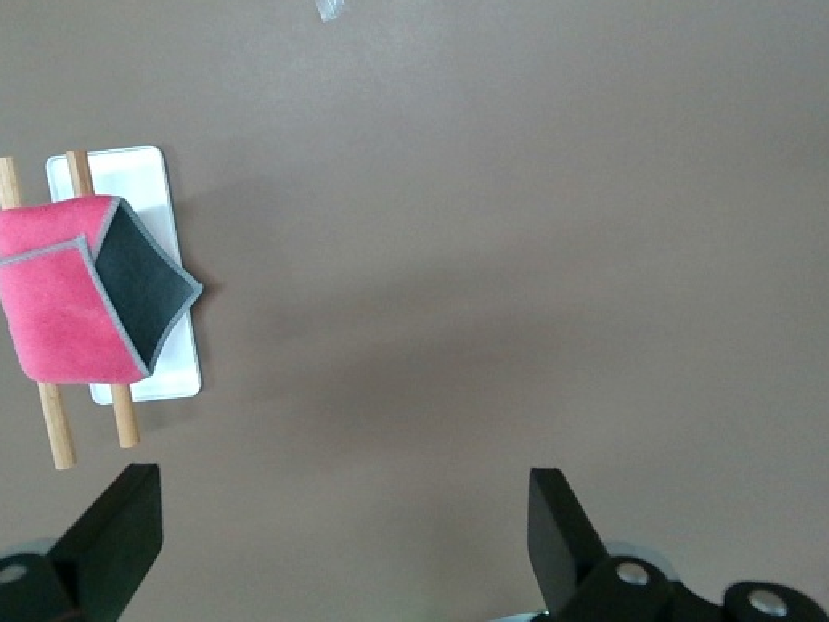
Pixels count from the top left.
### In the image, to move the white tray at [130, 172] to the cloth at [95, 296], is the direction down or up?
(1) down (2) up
(1)

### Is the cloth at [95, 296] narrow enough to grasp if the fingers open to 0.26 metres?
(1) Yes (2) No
(1)

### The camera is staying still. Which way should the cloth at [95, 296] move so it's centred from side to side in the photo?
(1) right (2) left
(1)

